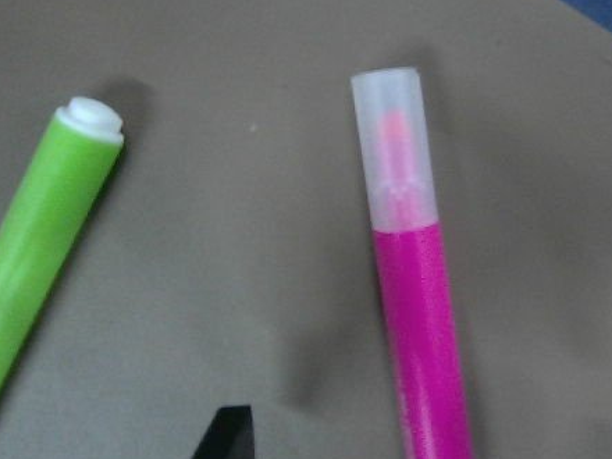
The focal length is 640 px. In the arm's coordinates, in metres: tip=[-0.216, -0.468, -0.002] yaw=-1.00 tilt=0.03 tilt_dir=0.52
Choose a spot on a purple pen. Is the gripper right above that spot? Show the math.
Purple pen: at (390, 107)
Spot straight below the gripper: (439, 425)
Gap right in the image ~ -0.011 m
Gap up in the image ~ 0.077 m
Image right, in the arm's axes = (cos(yaw), sin(yaw)) = (cos(-1.00), sin(-1.00)) = (0.540, -0.841)
Image up, in the arm's axes = (-sin(yaw), cos(yaw)) = (0.841, 0.540)
Move = gap right * image right + gap up * image up = -0.011 * (0.540, -0.841) + 0.077 * (0.841, 0.540) = (0.059, 0.051) m
Goal = tip + move = (-0.216, -0.468) + (0.059, 0.051) = (-0.157, -0.417) m
Length of the move = sqrt(0.059**2 + 0.051**2) = 0.078 m
Lined up (within 0.02 m)? 0.078 >= 0.02, so no
